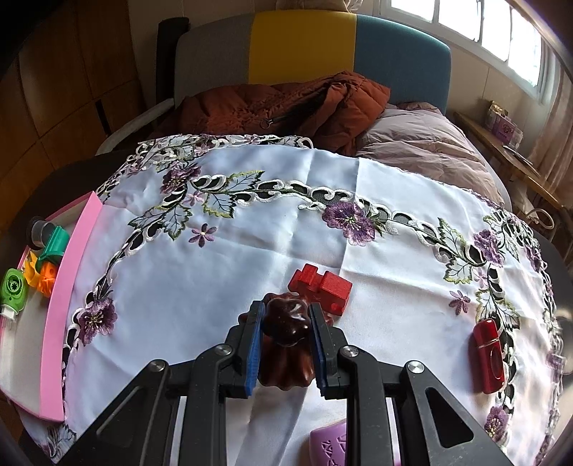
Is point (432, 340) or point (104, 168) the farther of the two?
point (104, 168)

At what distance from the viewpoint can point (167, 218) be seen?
218 mm

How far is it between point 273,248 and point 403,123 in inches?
18.40

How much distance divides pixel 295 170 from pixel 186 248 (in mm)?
164

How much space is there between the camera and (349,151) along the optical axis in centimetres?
44.1

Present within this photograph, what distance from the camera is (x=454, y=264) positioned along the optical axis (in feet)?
0.618

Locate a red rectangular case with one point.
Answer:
(489, 355)

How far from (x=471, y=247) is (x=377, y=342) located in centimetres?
18.4

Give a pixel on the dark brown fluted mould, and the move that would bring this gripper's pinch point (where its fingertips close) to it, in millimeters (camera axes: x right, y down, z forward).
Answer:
(287,339), offset (0, 4, -33)

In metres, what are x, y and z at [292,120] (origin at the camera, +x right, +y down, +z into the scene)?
(0.017, -0.315, 0.465)

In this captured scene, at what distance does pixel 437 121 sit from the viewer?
15.12 inches

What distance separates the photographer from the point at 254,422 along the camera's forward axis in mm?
113

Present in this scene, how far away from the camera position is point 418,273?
0.601ft

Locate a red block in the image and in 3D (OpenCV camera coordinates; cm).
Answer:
(321, 285), at (2.4, 2.3, 14.6)

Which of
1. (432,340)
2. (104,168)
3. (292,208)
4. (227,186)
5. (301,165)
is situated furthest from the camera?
(104,168)

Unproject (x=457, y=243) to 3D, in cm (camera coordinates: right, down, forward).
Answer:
(20.5, -0.9, 20.4)

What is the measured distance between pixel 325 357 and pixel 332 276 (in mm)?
81

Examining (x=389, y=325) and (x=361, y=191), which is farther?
(x=361, y=191)

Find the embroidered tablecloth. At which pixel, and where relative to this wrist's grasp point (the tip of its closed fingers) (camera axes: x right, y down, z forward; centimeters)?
[222,287], offset (-5.2, -0.7, 4.4)

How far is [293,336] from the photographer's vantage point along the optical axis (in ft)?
0.316

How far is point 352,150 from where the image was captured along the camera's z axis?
0.441 m
